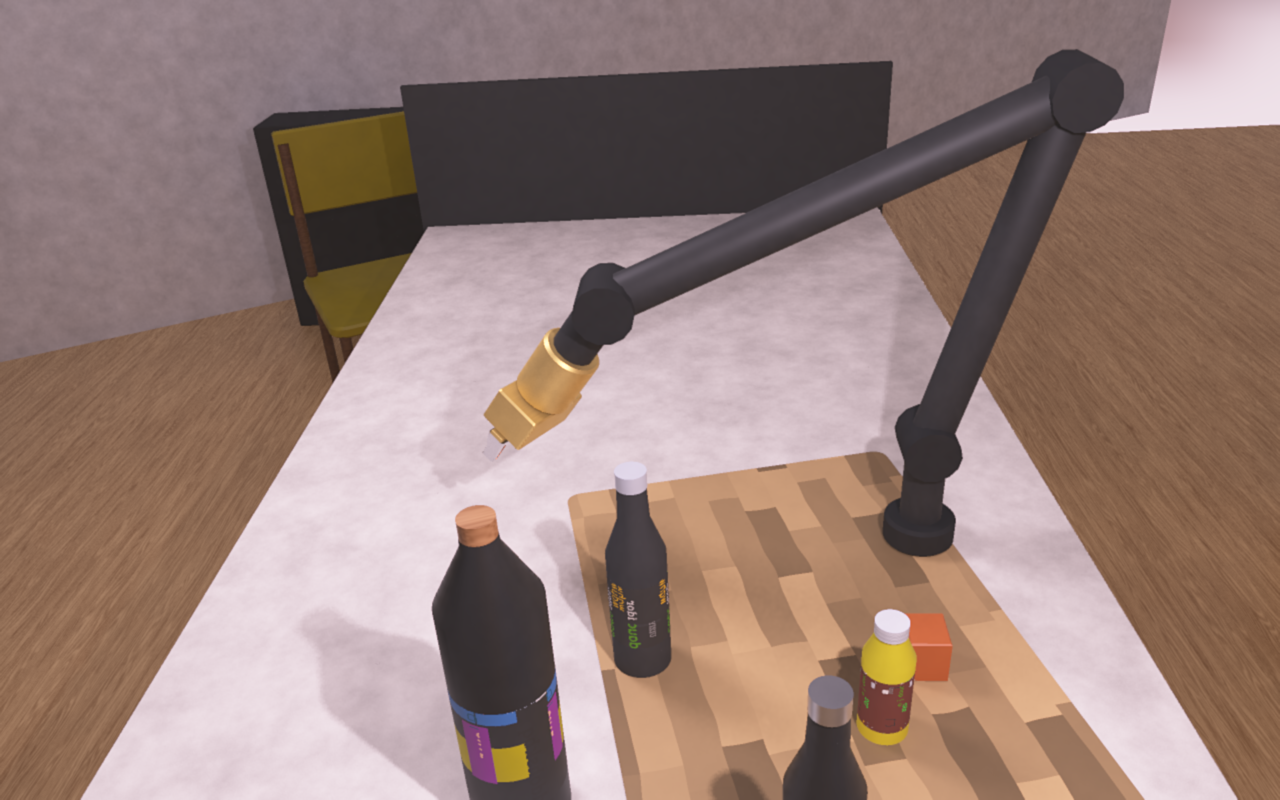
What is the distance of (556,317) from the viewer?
5.833ft

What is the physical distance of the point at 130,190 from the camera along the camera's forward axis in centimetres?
334.6

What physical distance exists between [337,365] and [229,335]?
905 mm

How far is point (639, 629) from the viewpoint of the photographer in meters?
0.961

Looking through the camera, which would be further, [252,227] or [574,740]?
[252,227]

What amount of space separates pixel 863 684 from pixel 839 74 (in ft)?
5.021

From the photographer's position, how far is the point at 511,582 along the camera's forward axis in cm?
72.9

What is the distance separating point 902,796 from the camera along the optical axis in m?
0.855

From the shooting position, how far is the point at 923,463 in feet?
3.535

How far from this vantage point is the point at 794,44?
4276 mm

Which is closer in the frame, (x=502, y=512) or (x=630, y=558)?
(x=630, y=558)

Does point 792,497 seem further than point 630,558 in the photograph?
Yes

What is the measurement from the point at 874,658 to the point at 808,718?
0.718ft

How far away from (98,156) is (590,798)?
3.183 meters

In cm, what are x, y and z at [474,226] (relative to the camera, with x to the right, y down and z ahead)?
(-37.7, -39.6, 224.0)

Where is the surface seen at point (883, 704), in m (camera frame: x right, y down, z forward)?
(0.218, 0.273, 0.880)

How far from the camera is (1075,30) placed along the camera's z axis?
4.978 meters
